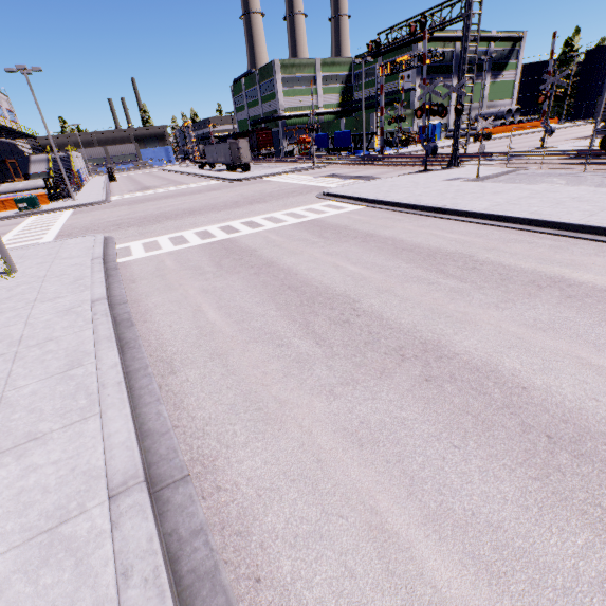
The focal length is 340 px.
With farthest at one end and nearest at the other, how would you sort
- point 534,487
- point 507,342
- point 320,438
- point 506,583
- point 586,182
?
point 586,182 → point 507,342 → point 320,438 → point 534,487 → point 506,583

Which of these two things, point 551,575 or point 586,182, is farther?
point 586,182

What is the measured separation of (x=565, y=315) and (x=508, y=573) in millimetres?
4648

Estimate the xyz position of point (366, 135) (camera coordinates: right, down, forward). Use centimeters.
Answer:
(979, -2590, 5334)

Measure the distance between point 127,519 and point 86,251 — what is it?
12071 millimetres

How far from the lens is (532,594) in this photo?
2.46 m

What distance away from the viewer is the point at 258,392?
15.5 ft

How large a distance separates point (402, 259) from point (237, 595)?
7871mm

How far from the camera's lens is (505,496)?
3121 mm

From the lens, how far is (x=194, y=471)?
366cm

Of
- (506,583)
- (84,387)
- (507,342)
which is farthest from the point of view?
(507,342)

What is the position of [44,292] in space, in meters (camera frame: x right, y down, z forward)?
(-6.73, -0.27, 8.67)

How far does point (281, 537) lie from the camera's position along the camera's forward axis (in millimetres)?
2955

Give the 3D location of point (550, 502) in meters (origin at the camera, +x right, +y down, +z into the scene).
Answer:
(2.20, 1.78, 3.04)

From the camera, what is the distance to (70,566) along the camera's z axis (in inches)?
104

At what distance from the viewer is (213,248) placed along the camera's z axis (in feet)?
39.1

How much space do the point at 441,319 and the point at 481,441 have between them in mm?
2693

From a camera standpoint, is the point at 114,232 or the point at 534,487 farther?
the point at 114,232

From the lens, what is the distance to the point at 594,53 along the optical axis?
67.9 metres

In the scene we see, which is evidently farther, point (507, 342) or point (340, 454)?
point (507, 342)

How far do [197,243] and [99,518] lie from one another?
10.8 meters

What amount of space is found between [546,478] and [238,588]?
9.68 ft

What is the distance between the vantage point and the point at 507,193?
45.3ft
